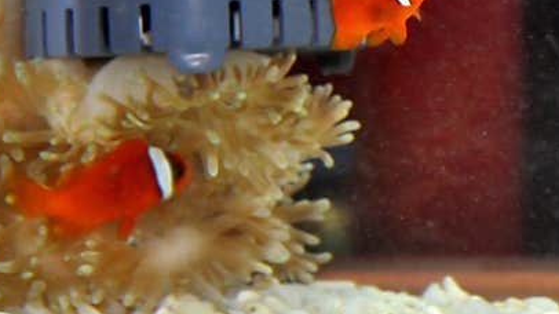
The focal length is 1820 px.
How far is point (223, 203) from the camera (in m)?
0.525
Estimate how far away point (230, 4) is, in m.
0.477
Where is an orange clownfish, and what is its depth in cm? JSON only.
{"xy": [105, 189], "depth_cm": 49.7}
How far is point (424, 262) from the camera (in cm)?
56.9
